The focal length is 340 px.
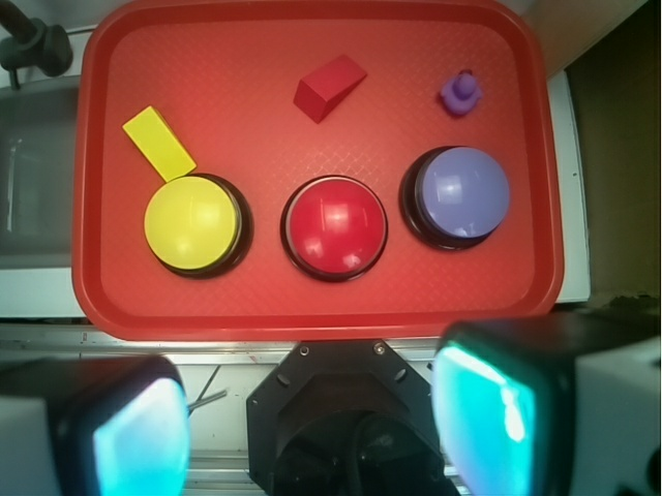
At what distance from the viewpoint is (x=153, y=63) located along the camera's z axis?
0.295 meters

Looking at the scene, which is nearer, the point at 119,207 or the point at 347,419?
the point at 347,419

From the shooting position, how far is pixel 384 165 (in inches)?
11.54

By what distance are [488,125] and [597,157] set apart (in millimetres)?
103

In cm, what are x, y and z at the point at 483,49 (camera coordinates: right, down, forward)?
(15.7, -19.0, 30.2)

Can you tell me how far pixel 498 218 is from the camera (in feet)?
0.843

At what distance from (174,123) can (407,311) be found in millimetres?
258

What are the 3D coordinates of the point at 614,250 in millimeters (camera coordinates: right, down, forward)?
(259, -2, 273)

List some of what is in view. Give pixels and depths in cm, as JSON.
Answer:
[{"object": "red tray", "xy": [104, 280], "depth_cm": 28.4}, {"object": "purple button", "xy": [455, 195], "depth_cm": 25.5}, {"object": "purple duck", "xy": [462, 92], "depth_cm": 27.6}, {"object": "red cube", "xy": [329, 87], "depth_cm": 27.8}]

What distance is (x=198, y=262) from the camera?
25.8 cm

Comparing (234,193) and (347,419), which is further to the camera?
(234,193)

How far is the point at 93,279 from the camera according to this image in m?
0.279

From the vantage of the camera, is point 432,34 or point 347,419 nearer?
point 347,419

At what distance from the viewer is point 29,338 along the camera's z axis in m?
0.284

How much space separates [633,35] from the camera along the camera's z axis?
0.760ft

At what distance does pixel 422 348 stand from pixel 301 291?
11.3 cm

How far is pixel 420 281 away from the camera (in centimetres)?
28.8

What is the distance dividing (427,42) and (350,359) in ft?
0.944
